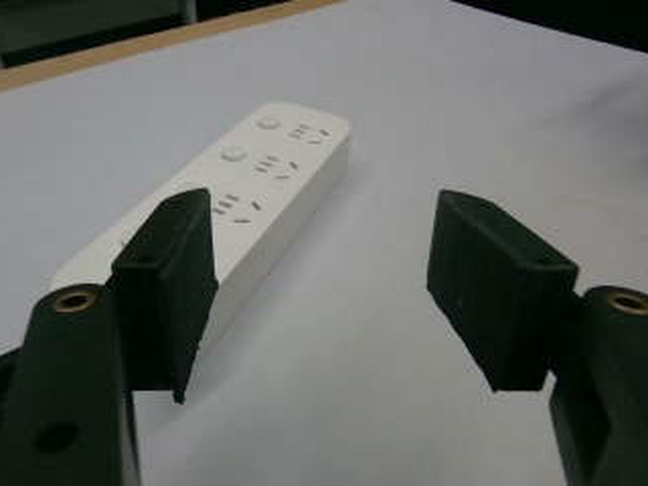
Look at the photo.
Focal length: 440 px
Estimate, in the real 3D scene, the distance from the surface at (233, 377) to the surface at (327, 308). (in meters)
0.057 meters
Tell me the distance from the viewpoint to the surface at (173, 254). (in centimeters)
8.0 centimeters
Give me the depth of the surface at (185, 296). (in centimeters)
8.5 centimeters
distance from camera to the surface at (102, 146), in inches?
12.1 inches
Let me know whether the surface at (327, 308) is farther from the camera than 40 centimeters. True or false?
false
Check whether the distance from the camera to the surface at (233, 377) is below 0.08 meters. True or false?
false
